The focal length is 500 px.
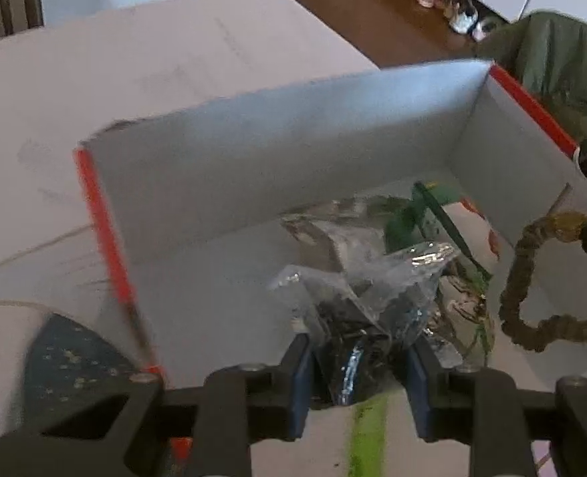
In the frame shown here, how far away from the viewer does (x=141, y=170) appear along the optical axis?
25.7 centimetres

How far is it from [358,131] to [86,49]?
0.31 meters

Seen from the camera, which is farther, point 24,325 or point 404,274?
point 24,325

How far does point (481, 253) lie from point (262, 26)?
35.5 cm

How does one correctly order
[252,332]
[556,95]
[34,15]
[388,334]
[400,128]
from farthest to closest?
1. [34,15]
2. [556,95]
3. [400,128]
4. [252,332]
5. [388,334]

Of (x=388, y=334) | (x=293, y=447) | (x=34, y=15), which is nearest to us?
(x=388, y=334)

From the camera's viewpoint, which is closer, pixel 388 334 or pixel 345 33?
pixel 388 334

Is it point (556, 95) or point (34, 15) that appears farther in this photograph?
point (34, 15)

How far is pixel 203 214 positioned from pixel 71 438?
0.23 m

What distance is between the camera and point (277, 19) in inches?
20.24

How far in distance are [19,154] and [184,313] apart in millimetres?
204

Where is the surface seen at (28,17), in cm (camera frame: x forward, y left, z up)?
(90.4, 60.7, 47.2)

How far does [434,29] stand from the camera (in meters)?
2.05

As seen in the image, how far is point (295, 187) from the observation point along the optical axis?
1.098 ft

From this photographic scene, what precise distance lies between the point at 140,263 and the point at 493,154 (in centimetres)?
26.6

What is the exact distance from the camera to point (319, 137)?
0.31 m

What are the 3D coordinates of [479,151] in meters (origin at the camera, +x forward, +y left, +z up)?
(0.361, -0.143, 0.068)

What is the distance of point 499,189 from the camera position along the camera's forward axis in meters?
0.35

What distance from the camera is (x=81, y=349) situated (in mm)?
277

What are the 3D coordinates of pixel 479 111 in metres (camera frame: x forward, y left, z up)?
(0.348, -0.139, 0.097)

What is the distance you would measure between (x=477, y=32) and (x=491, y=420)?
2.27 meters

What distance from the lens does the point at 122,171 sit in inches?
9.83

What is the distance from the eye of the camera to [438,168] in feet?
1.31
